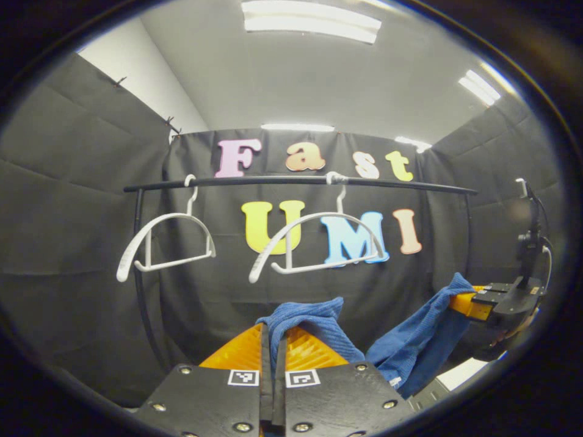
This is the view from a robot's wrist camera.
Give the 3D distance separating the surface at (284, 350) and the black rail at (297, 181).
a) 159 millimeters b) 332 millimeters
b)
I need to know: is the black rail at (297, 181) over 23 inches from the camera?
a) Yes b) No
b)
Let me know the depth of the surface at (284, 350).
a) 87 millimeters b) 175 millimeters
a)
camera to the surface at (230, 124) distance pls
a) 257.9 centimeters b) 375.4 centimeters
a)
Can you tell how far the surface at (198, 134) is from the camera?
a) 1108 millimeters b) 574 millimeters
a)
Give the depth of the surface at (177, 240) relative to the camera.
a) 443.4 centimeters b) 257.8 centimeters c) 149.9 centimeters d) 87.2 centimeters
d)
